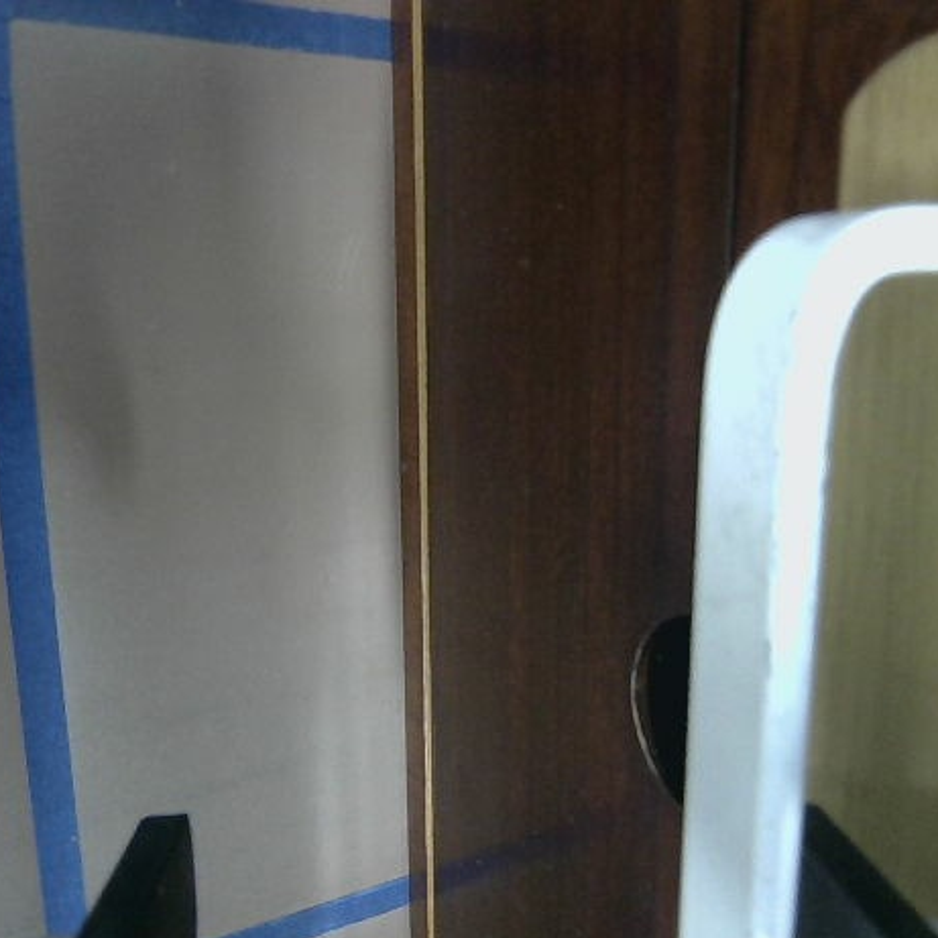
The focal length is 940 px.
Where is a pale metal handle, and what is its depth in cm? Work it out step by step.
Pixel: (772, 591)
Endpoints: (680, 910), (873, 212)
Span in pixels = √((873 - 680)² + (910 - 212)²) = 724 px
Actual span ≈ 8.9 cm
Distance = focal length × actual span / span in pixels = 940 × 8.9 / 724 = 11.6 cm
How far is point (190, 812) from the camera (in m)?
0.248
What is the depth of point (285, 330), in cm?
23.8
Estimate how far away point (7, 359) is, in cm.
20.9
